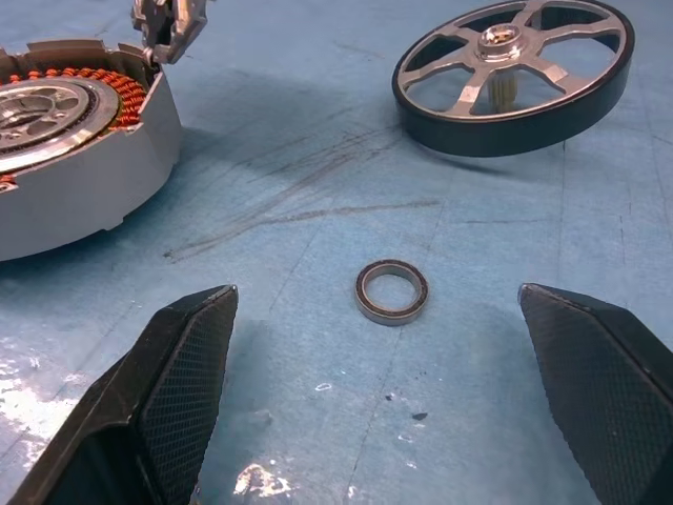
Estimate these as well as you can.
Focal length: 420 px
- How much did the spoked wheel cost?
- Can't tell from the photo.
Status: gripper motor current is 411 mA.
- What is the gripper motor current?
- 411 mA
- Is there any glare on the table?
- Yes, there are bright reflections on the table at the lower left.
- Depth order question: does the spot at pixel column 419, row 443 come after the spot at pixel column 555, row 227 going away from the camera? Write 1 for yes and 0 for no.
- 0
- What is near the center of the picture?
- It is a small metal ring that looks like a thin bearing.
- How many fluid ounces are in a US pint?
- There are 16 US fluid ounces in a US pint.
